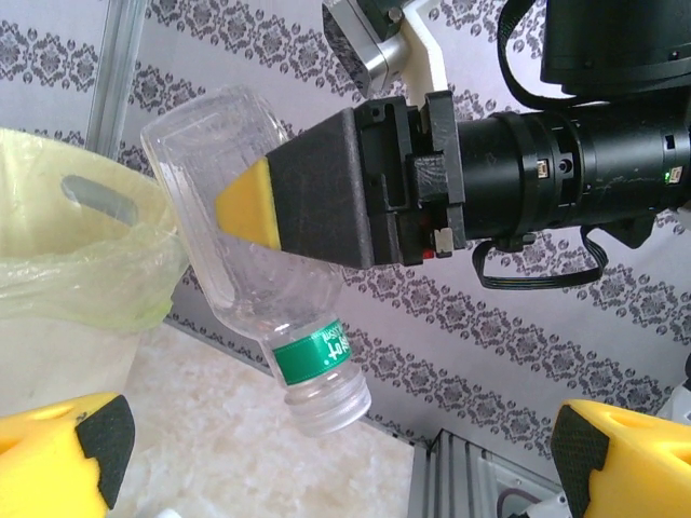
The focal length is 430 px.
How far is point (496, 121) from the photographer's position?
0.184m

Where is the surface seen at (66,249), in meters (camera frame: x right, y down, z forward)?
(-0.286, -0.013, 0.443)

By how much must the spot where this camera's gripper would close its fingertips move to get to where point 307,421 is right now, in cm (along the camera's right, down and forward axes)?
(-1.5, 4.0, 10.5)

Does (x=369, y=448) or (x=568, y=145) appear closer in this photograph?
(x=568, y=145)

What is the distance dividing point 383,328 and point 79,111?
0.601 meters

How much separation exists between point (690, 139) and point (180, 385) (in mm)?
603

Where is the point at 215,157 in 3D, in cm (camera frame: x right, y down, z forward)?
(-5.4, -4.7, 18.7)

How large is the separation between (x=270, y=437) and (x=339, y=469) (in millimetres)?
102

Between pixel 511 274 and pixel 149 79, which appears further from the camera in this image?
pixel 149 79

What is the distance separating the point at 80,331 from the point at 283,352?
0.157 m

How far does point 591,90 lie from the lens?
0.172 m

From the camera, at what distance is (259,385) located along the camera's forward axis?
65.9 cm

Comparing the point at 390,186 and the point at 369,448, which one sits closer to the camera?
the point at 390,186

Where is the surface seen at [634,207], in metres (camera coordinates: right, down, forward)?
(0.132, -0.024, 0.187)

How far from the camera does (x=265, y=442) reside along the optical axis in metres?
0.560

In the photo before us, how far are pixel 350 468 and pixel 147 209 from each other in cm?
42.1

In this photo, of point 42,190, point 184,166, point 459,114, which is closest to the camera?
point 184,166

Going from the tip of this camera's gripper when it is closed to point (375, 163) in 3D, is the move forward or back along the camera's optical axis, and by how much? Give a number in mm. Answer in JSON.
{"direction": "forward", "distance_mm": 69}

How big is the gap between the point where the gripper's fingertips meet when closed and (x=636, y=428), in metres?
0.056

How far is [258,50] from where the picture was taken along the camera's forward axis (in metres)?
0.631

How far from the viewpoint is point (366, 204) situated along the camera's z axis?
0.161 m

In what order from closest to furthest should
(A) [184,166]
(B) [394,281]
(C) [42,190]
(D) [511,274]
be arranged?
(A) [184,166] → (C) [42,190] → (D) [511,274] → (B) [394,281]

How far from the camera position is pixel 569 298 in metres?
0.618

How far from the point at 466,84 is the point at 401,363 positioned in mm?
437

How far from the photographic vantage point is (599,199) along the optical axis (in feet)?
0.595

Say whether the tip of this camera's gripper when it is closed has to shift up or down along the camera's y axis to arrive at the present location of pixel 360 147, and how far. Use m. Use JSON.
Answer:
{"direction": "up", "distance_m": 0.077}

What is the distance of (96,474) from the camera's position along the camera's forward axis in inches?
3.19
